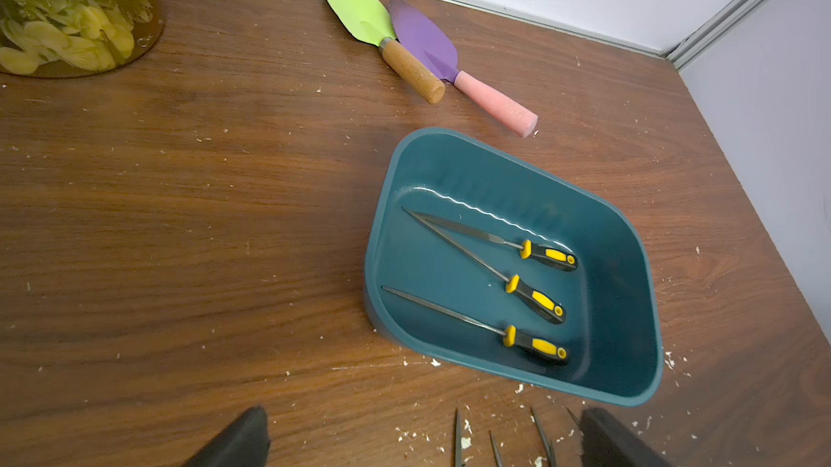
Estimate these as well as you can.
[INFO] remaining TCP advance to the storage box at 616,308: 17.2 centimeters.
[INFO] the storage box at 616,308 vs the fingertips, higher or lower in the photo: Higher.
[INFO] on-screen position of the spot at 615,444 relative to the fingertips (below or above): Below.
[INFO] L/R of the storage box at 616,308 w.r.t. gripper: Right.
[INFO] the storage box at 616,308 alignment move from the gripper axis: 18.1 centimeters right / 10.3 centimeters down.
